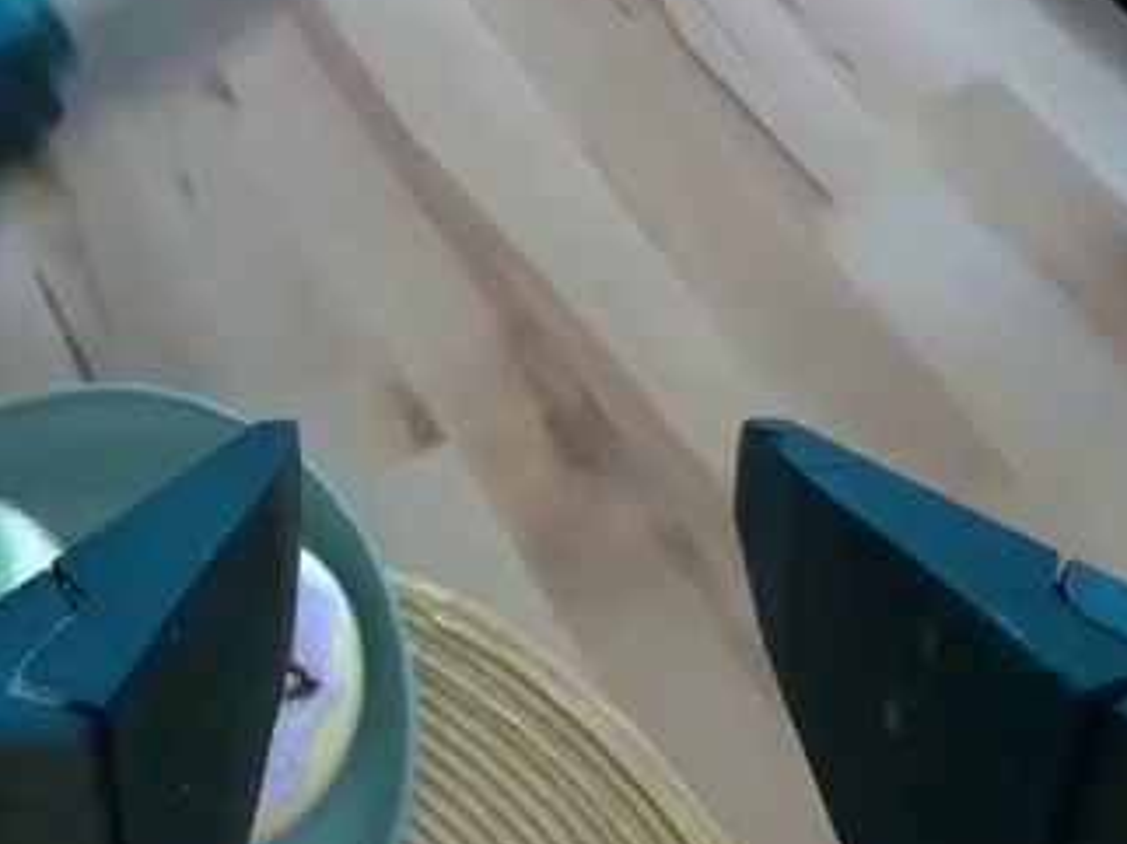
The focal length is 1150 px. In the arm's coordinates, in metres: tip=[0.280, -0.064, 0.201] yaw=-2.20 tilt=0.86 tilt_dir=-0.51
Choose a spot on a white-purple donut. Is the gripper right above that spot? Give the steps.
White-purple donut: at (320, 702)
Where the gripper would land: (590, 751)
Gap right in the picture ≈ -0.064 m
Gap up in the picture ≈ 0.009 m
Picture right, in the arm's axes = (cos(yaw), sin(yaw)) = (cos(-2.20), sin(-2.20)) = (-0.589, -0.808)
Picture up, in the arm's axes = (-sin(yaw), cos(yaw)) = (0.808, -0.589)
Move = gap right · picture right + gap up · picture up = -0.064 · (-0.589, -0.808) + 0.009 · (0.808, -0.589) = (0.045, 0.046) m
New position = tip + move = (0.280, -0.064) + (0.045, 0.046) = (0.325, -0.018) m
Length of the move = √(0.045² + 0.046²) = 0.064 m
Lined up (within 0.02 m)? 0.064 ≥ 0.02, so no
